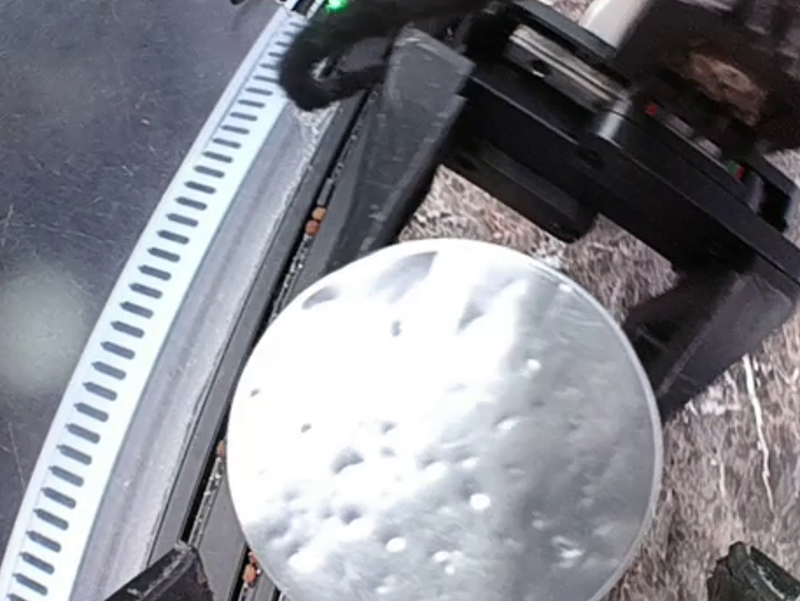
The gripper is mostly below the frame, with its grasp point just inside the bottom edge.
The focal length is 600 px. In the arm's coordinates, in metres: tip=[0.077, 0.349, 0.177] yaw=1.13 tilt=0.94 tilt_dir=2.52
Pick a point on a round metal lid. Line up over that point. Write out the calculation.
Round metal lid: pixel (447, 438)
Where the gripper would land: (452, 587)
Error right in the image ≈ -0.004 m
Error up in the image ≈ 0.027 m
Image right, in the arm's axes = (cos(yaw), sin(yaw)) = (cos(1.13), sin(1.13)) = (0.427, 0.904)
Image up, in the arm's axes = (-sin(yaw), cos(yaw)) = (-0.904, 0.427)
Move = error right * image right + error up * image up = -0.004 * (0.427, 0.904) + 0.027 * (-0.904, 0.427) = (-0.026, 0.008) m
Target = tip + move = (0.077, 0.349) + (-0.026, 0.008) = (0.051, 0.357) m
Distance to move = sqrt((-0.026)^2 + 0.008^2) = 0.027 m
Lined up before moving (within 0.02 m)? 0.027 >= 0.02, so no
